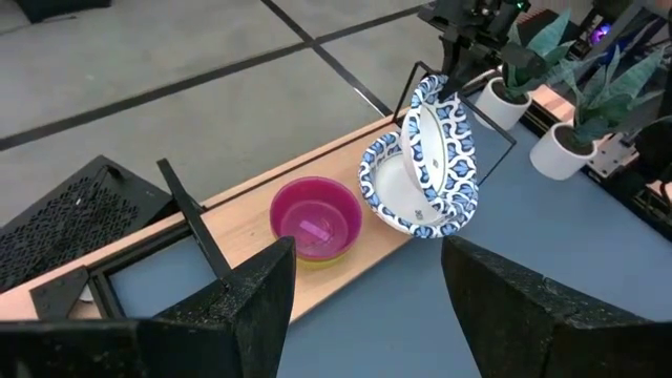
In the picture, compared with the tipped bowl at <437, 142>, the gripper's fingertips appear lower.
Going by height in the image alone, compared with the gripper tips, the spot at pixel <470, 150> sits higher.
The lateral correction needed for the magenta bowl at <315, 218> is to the left.
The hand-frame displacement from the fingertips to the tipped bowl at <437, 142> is 137 mm right, 49 mm down and 415 mm forward.
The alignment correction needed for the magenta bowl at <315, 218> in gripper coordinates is 44 mm left and 138 mm down.
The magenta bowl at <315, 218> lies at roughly 467 mm from the camera.
